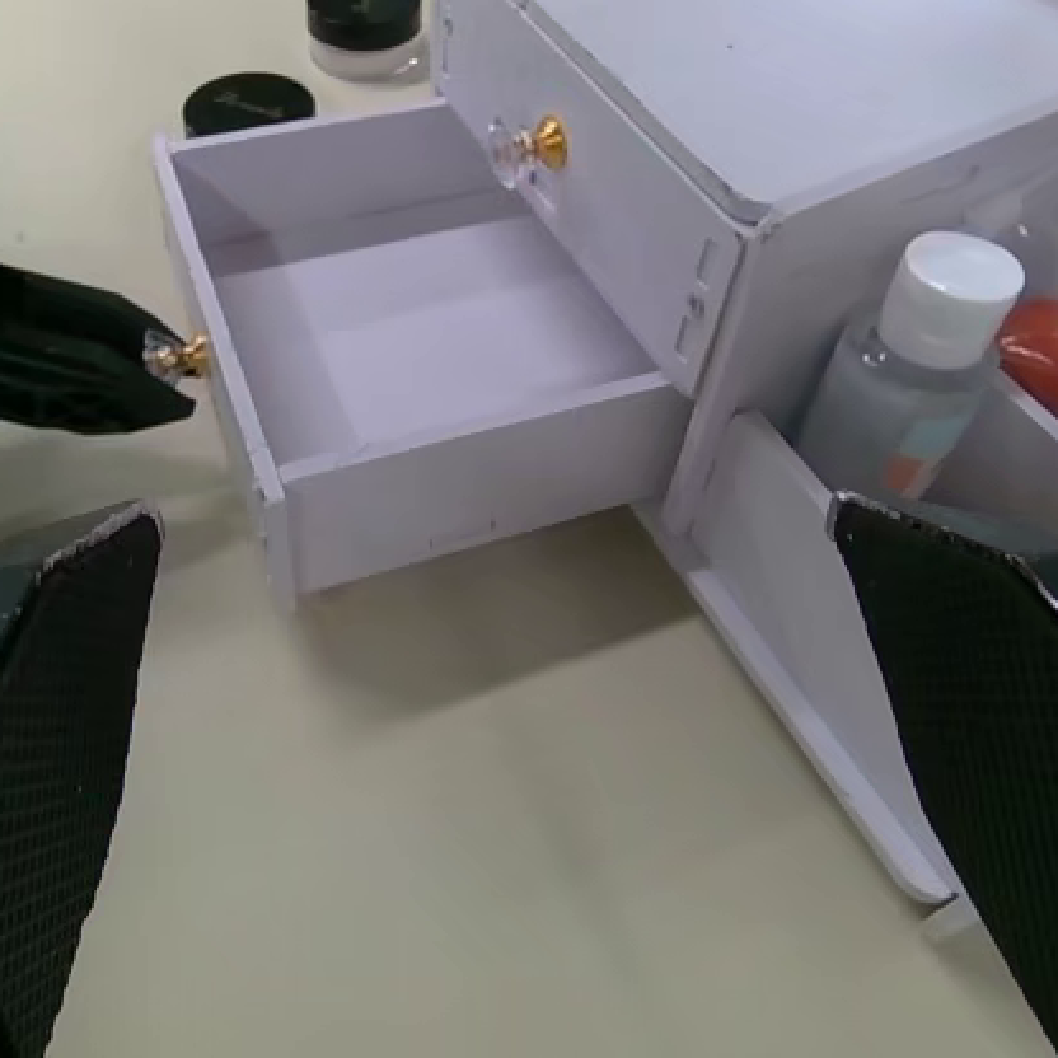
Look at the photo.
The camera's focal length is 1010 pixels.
### Is the width of the white cap at (954, 288) above 1.2 cm? True or false?
true

### Using depth, how far is the white cap at (954, 288) from the drawer at (428, 390)? (in centimetres) No need to be exact. Number only.
15

### Check which of the drawer at (428, 390) and the white cap at (954, 288) is farther from the camera.
drawer

